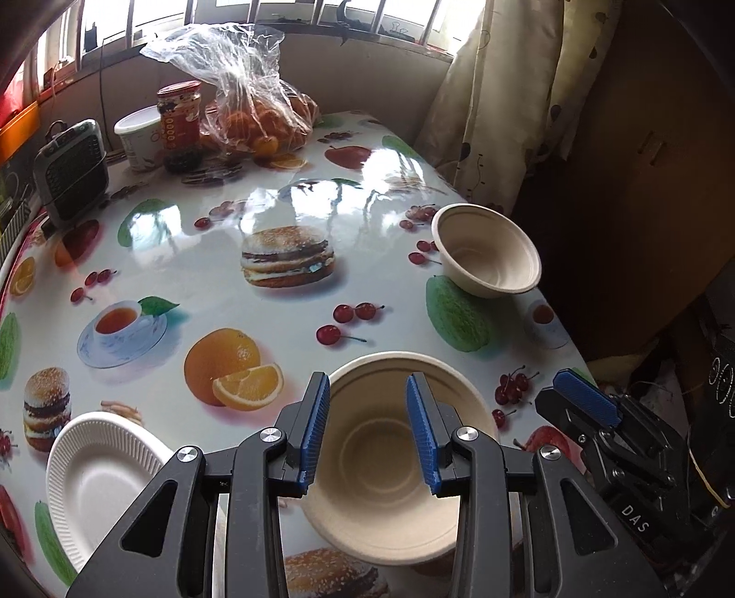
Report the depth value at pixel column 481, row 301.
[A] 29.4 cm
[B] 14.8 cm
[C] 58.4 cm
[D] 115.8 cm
[A]
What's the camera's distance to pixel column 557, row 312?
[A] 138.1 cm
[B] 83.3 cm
[B]
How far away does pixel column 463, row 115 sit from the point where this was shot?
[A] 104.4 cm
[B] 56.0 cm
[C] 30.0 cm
[B]
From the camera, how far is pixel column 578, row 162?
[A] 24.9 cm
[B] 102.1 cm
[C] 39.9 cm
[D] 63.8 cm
[D]
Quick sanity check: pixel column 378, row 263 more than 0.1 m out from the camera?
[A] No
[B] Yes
[B]
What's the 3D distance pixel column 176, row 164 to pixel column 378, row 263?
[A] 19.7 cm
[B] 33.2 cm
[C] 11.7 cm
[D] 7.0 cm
[B]
